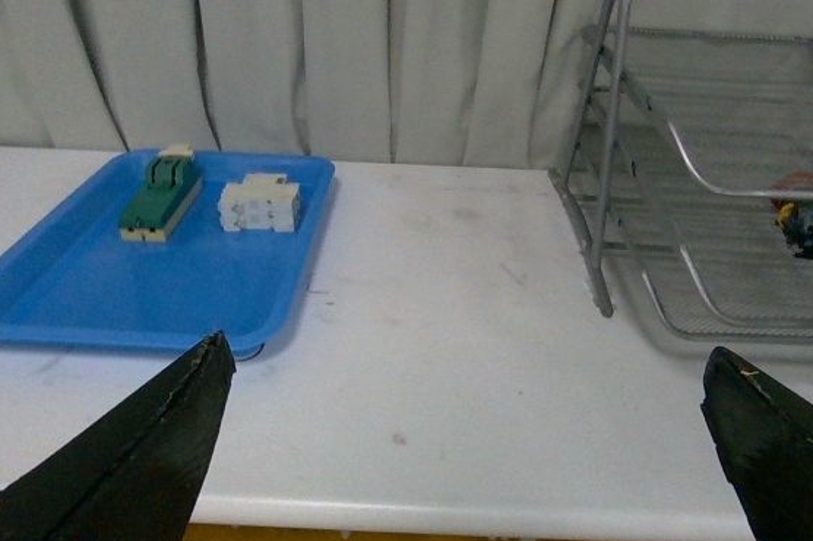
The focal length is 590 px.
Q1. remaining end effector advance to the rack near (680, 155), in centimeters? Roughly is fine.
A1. 29 cm

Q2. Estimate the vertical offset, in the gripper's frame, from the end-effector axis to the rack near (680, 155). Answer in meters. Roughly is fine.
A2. 0.09 m down

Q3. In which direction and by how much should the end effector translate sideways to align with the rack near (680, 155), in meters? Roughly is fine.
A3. 0.18 m right

